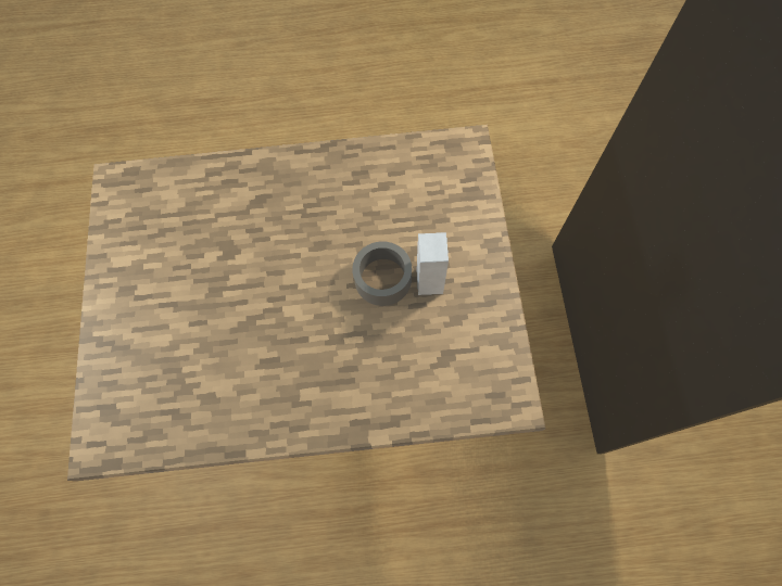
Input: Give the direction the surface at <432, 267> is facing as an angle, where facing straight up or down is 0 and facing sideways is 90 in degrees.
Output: 89
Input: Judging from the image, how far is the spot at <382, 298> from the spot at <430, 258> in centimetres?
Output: 13.4
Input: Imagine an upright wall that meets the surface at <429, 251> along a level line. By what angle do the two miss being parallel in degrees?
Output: 90
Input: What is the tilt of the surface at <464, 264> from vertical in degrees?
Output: 90
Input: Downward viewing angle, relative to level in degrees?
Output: 70
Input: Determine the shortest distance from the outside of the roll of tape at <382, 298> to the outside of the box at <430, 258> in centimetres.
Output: 1.0
